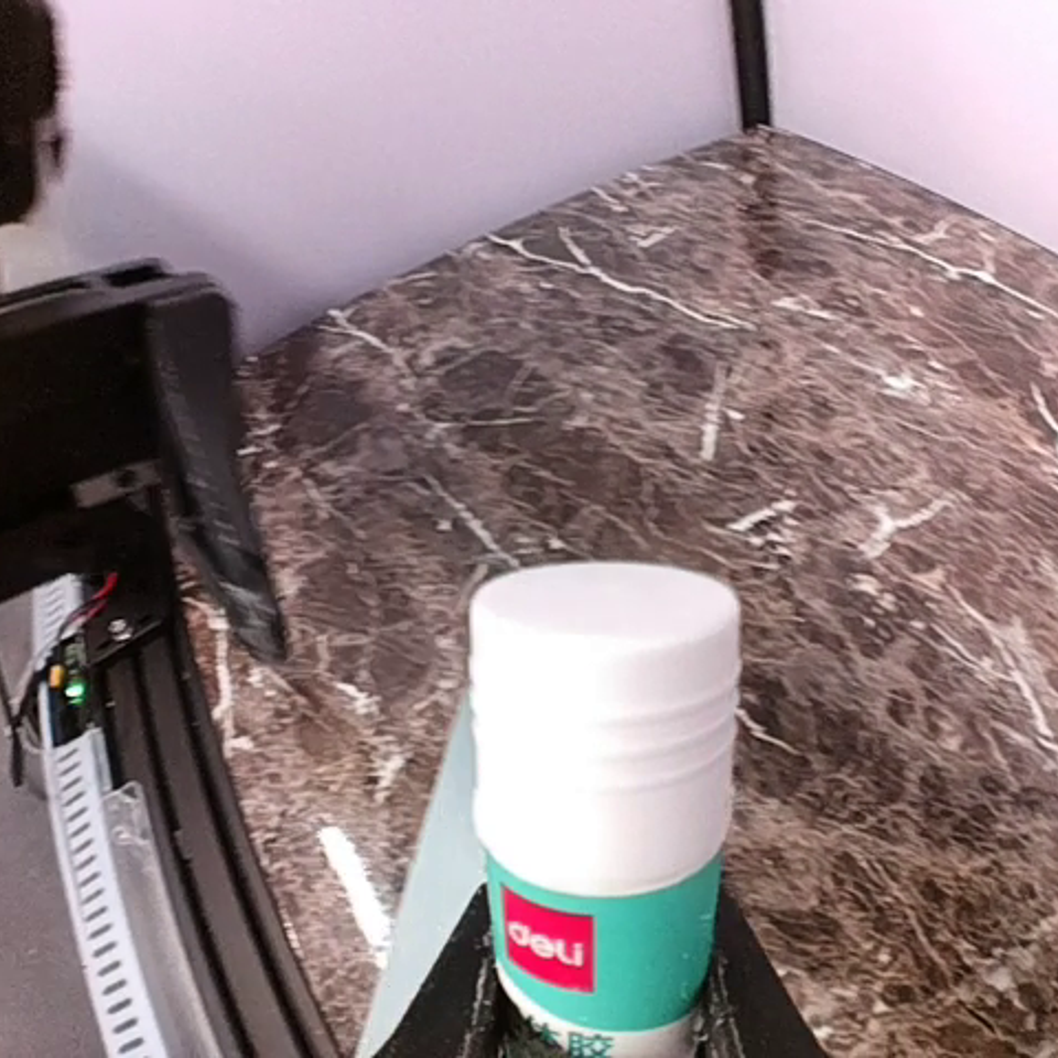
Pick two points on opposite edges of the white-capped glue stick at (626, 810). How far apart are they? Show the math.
True span ≈ 2.3 cm
Edge pixels: (474, 810), (730, 810)
Span in the image = 730 - 474 = 256 px
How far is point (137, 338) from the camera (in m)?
0.143
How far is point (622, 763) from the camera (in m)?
0.057
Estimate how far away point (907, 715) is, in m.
0.321
